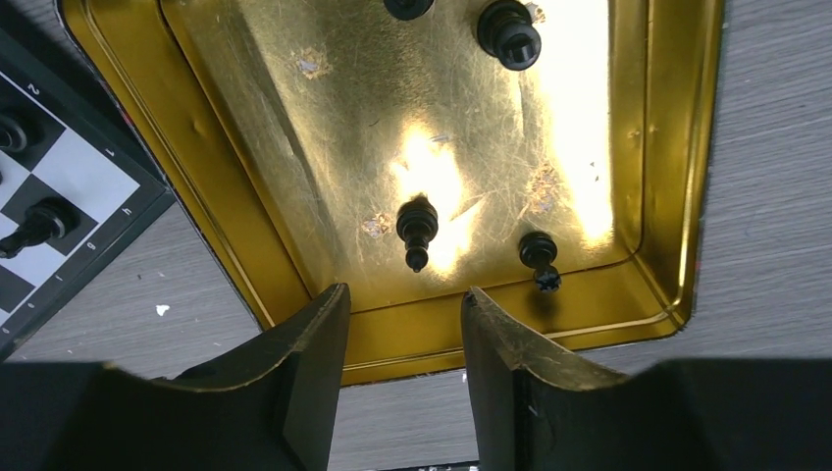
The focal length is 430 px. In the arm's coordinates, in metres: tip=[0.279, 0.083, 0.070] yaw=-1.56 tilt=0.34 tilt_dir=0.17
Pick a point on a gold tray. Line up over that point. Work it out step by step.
Gold tray: pixel (294, 147)
Where the gripper would land: (408, 236)
Offset right in the picture ≈ -0.050 m
Offset up in the picture ≈ 0.034 m
Picture right, in the arm's axes = (cos(yaw), sin(yaw)) = (cos(-1.56), sin(-1.56)) = (0.011, -1.000)
Picture up, in the arm's axes = (-sin(yaw), cos(yaw)) = (1.000, 0.011)
Move = offset right * picture right + offset up * picture up = -0.050 * (0.011, -1.000) + 0.034 * (1.000, 0.011) = (0.033, 0.050) m
New position = tip + move = (0.279, 0.083) + (0.033, 0.050) = (0.312, 0.133) m
Length of the move = sqrt(0.033^2 + 0.050^2) = 0.060 m
Already lined up (within 0.02 m)? 0.060 >= 0.02, so no
